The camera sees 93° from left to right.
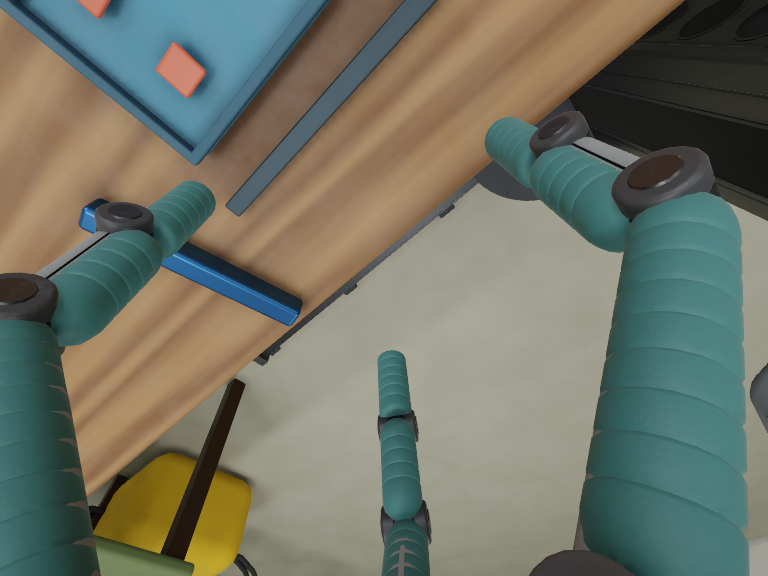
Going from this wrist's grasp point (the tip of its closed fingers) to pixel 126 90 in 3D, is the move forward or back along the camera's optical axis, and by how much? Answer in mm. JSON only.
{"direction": "forward", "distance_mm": 91}

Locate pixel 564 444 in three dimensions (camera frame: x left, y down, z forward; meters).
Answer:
(-1.021, 0.885, 2.073)

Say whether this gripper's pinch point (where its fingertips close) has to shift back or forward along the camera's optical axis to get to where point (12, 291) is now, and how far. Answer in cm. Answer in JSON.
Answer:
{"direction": "back", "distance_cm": 9.0}

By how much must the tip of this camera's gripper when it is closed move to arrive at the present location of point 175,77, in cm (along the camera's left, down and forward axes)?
(12.9, -12.1, 7.7)

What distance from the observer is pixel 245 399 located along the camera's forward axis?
175.8 cm

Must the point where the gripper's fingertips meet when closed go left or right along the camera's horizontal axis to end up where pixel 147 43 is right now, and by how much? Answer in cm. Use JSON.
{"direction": "left", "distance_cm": 14.8}

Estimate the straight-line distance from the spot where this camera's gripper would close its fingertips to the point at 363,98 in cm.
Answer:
17.2

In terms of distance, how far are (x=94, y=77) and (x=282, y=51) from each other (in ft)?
0.417

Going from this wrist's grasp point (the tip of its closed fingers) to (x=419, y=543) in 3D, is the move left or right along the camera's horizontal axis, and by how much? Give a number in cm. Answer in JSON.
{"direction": "right", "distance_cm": 2.1}

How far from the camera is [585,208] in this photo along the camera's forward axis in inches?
3.04

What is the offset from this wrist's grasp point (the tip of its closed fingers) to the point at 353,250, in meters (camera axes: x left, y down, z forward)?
(0.021, -0.018, 0.190)

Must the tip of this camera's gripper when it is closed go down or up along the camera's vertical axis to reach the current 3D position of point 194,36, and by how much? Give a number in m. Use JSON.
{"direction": "up", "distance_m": 0.147}

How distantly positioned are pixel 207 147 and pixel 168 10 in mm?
82

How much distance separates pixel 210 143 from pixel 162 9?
8.1 cm

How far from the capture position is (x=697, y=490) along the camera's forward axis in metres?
0.039

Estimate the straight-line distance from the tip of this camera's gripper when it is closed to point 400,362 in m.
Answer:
0.067

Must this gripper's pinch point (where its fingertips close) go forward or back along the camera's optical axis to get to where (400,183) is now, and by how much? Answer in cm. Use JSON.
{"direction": "forward", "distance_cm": 15.4}

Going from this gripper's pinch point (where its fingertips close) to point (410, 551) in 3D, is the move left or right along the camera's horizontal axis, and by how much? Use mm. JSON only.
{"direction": "right", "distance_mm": 17}

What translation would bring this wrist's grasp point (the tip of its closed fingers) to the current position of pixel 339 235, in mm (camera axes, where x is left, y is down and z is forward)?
(33, -31, 181)

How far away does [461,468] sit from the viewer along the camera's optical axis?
2.179m
